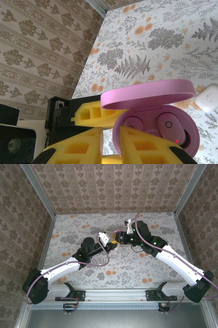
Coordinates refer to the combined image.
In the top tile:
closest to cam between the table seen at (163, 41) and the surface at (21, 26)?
the table seen at (163, 41)

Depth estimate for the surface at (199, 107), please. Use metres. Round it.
0.31 metres

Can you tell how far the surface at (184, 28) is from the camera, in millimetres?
414 millimetres

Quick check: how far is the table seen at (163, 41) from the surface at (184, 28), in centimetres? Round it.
7 centimetres

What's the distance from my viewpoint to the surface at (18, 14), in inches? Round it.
21 inches

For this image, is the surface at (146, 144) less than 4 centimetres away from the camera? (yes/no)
no

